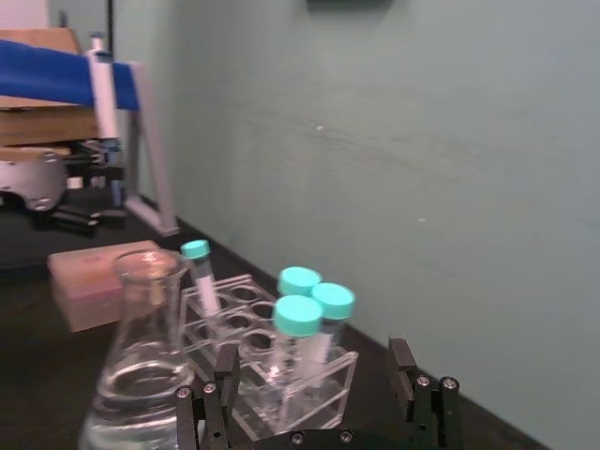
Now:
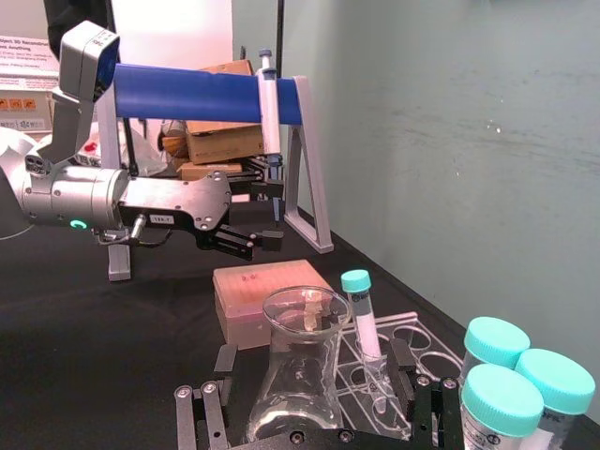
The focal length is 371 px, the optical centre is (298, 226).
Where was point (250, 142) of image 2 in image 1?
[79, 125]
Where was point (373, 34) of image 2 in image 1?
[212, 26]
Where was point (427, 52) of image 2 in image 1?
[261, 52]
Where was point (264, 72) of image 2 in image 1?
[97, 54]
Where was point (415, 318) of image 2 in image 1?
[250, 278]
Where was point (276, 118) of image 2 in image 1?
[112, 102]
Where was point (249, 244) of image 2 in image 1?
[91, 222]
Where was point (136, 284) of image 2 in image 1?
out of view
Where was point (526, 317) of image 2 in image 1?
[344, 281]
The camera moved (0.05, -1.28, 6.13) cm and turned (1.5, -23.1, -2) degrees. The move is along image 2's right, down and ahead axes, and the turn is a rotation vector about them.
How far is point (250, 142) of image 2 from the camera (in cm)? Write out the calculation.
Match in image 1: (79, 125)
Lens distortion: small
Without the rotation = (79, 125) rotated by (-1.5, 23.1, 2) degrees = (253, 144)
Parallax in x = 253 - 250 = 3 px, too small to triangulate
Estimated depth ≈ 189.6 cm
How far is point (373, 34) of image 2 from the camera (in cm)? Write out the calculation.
Match in image 1: (212, 26)
Lens distortion: small
Without the rotation = (212, 26) rotated by (-1.5, 23.1, 2) degrees = (371, 40)
Parallax in y = 40 - 34 = 6 px, too small to triangulate
Estimated depth ≈ 110.7 cm
